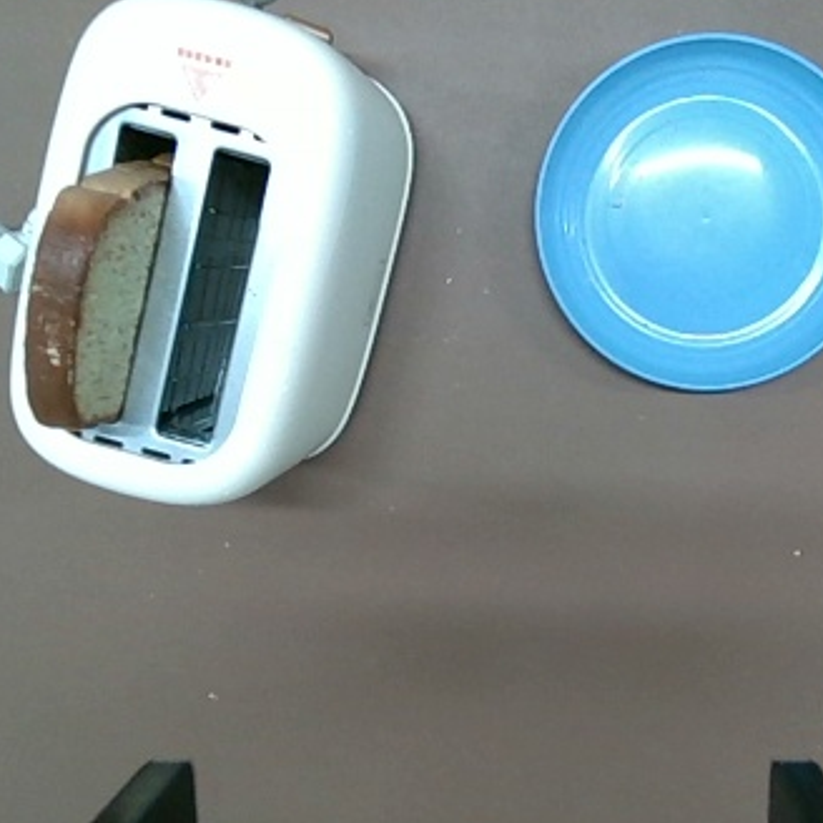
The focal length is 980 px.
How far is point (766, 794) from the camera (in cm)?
62.4
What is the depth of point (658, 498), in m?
0.60
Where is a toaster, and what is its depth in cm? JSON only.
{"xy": [284, 146], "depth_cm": 41.2}
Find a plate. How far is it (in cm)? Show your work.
Position in the image: (708, 204)
Endpoints: (712, 33), (712, 390)
Size in the image = 390 − 33 = 357 px
Actual size ≈ 19.9 cm
Depth = focal length × actual size / size in the image = 980 × 19.9 / 357 = 54.6 cm
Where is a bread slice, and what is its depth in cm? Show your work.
Position in the image: (101, 229)
Endpoints: (59, 428), (113, 168)
Size in the image = √((113 − 59)² + (428 − 168)²) = 266 px
Actual size ≈ 10.7 cm
Depth = focal length × actual size / size in the image = 980 × 10.7 / 266 = 39.4 cm
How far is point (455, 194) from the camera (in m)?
0.57
